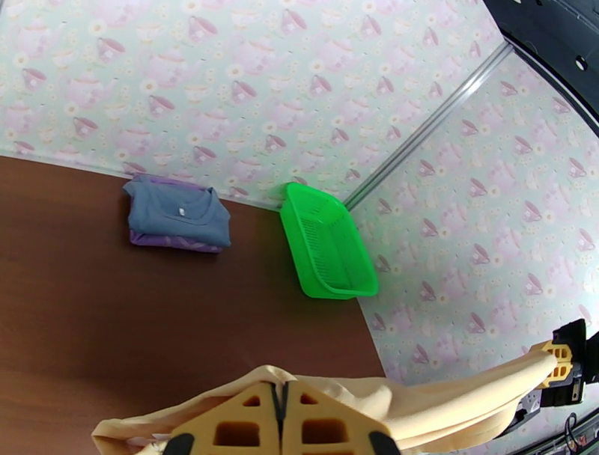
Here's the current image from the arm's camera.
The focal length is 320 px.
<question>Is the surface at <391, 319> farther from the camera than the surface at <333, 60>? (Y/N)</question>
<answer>Y.</answer>
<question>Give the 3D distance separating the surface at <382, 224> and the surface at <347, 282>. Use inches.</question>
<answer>Approximately 9.0 in.</answer>
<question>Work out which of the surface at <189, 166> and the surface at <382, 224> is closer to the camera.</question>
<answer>The surface at <189, 166>.</answer>
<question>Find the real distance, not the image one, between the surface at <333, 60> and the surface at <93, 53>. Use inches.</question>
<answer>Approximately 20.8 in.</answer>
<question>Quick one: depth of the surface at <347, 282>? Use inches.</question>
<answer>Approximately 37.7 in.</answer>
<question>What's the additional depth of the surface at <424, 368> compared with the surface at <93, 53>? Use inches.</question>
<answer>Approximately 14.3 in.</answer>
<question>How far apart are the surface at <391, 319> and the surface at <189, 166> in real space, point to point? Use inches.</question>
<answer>Approximately 29.4 in.</answer>
